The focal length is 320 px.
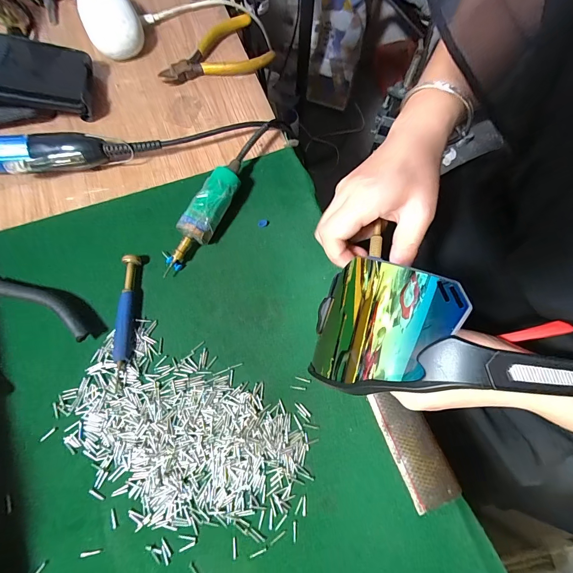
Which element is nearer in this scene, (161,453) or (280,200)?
(161,453)

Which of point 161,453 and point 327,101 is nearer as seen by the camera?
point 161,453

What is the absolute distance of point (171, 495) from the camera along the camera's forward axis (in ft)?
0.74

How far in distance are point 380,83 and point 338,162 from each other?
442 mm

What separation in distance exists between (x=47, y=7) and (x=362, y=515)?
620 mm

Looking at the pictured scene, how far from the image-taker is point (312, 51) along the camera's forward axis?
120.9cm

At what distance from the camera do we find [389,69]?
54.80 inches

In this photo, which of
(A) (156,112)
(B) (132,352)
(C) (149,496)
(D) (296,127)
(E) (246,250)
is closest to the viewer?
(C) (149,496)

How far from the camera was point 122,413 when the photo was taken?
0.792 feet

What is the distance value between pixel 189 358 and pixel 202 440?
61mm

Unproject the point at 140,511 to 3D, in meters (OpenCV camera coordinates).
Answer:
(-0.100, 0.155, 0.223)

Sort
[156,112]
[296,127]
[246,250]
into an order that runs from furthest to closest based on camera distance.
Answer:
[296,127] > [156,112] > [246,250]

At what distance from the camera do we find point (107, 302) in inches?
10.65

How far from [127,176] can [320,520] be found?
33.2cm

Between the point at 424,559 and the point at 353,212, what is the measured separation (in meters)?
0.24

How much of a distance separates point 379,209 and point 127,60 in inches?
13.14

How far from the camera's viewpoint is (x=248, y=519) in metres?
0.22

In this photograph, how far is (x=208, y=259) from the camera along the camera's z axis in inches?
11.09

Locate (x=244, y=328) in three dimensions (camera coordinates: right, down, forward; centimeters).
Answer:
(-3.4, 3.4, 26.4)

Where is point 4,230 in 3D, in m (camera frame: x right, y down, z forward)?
(-0.251, -0.050, 0.289)

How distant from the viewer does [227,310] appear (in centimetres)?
26.8

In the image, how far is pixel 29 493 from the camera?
0.23 m

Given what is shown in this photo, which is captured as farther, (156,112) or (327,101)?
(327,101)
